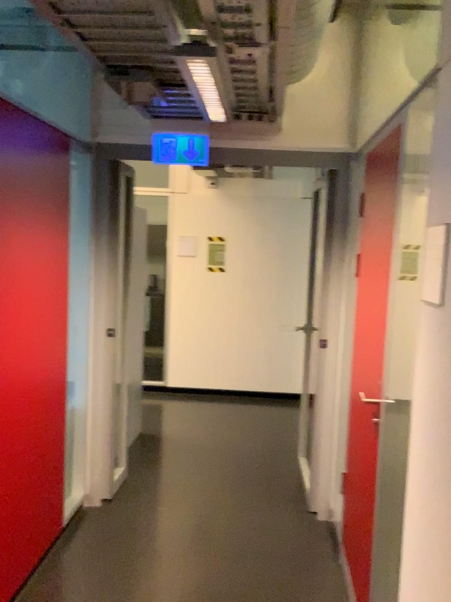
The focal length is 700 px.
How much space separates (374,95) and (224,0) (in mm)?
2209

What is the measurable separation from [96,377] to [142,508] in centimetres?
86

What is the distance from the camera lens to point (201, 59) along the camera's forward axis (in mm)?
2669

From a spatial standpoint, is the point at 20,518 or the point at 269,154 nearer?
the point at 20,518

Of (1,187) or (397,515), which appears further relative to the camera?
(1,187)

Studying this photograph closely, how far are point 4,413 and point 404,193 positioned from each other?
1.77m

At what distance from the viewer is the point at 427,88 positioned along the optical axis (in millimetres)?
2499

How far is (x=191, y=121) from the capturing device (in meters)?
3.84

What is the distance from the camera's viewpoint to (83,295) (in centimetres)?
382

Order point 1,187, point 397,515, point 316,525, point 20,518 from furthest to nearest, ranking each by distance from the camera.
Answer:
point 316,525 → point 20,518 → point 1,187 → point 397,515

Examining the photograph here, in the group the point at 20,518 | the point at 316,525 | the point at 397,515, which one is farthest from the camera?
the point at 316,525

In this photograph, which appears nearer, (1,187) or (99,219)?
(1,187)

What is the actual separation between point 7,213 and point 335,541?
2.16 m

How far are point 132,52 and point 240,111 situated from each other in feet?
2.90

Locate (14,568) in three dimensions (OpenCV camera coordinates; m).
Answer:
(-0.91, 1.15, 3.00)

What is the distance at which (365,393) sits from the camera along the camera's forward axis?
10.6 feet

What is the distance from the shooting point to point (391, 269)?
101 inches

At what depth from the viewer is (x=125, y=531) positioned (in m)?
3.88

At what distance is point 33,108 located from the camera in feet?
12.1

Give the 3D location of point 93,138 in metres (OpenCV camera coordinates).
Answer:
(-0.77, -0.94, 4.10)

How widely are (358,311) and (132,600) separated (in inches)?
70.9

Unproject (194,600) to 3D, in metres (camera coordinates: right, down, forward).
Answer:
(-0.14, 1.36, 3.15)

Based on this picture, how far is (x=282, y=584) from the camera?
332 cm
